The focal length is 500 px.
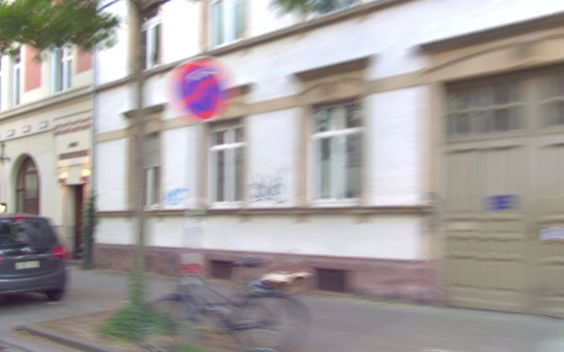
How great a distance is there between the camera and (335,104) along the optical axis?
941 cm

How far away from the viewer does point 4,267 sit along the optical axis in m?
7.56

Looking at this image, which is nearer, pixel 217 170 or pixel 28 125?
pixel 217 170

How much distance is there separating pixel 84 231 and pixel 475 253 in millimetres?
10269

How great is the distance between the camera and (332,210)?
8.91m

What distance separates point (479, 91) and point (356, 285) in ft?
11.6

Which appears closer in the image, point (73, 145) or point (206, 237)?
point (206, 237)

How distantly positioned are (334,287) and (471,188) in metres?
3.10

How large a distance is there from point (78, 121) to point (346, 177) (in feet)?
28.3

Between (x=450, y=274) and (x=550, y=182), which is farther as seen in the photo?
(x=450, y=274)

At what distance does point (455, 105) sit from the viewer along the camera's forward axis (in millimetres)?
8182

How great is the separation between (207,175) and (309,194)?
2.73m

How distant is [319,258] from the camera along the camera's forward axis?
29.8 ft

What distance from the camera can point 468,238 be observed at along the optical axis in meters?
7.81

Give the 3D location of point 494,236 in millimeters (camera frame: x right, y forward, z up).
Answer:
(3099, 7599, -882)

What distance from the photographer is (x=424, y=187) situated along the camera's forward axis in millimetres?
8019

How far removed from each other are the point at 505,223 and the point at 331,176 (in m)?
3.14

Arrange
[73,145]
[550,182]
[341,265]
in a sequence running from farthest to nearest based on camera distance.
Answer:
[73,145] > [341,265] > [550,182]

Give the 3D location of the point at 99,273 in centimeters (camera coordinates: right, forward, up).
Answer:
(-469, 1254, -242)

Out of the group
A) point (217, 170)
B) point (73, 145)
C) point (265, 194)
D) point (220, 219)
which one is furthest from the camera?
point (73, 145)

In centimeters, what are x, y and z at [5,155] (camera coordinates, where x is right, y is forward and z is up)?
(-963, 1700, 71)

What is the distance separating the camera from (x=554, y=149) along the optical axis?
7.25m

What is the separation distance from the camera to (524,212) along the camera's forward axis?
7.38 meters
